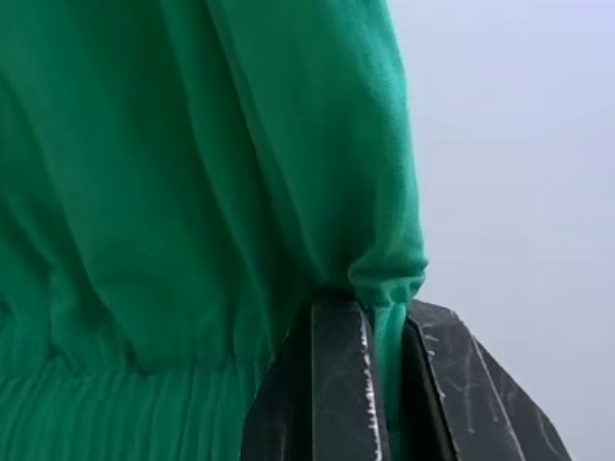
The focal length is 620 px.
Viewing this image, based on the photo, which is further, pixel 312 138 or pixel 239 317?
pixel 239 317

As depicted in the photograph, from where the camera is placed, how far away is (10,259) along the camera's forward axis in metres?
0.117

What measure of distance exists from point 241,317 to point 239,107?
35 millimetres

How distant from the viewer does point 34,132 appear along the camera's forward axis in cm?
10.6

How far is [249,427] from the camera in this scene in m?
0.066

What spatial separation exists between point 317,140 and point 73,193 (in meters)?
0.047

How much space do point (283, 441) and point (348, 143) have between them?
0.125 feet

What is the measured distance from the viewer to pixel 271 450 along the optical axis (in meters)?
0.063

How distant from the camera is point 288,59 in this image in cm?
7.9

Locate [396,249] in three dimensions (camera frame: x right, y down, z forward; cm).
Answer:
(1.2, 0.2, 7.8)

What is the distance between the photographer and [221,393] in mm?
102

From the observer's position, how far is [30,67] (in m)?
0.103

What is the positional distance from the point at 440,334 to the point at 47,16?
0.079 metres

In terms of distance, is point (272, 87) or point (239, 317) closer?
point (272, 87)

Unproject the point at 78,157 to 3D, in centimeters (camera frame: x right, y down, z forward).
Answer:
(-3.8, -1.2, 10.3)

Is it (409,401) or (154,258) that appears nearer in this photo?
(409,401)

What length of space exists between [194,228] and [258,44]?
3.6cm

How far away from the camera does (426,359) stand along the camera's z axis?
2.83 inches

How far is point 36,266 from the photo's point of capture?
0.115 m

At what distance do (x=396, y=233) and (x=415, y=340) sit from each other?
14mm

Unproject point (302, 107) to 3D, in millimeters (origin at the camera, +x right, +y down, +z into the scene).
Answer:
(-1, -16, 80)
